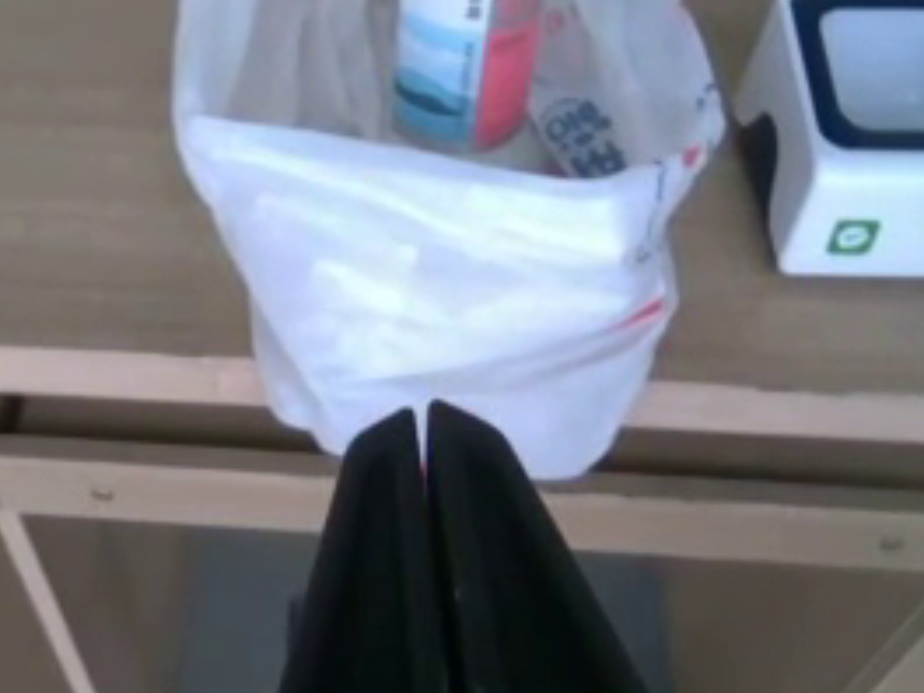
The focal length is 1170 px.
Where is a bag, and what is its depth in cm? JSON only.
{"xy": [411, 232], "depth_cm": 37.3}
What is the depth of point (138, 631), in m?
0.95
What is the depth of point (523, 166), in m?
0.48
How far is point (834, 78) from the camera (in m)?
0.46
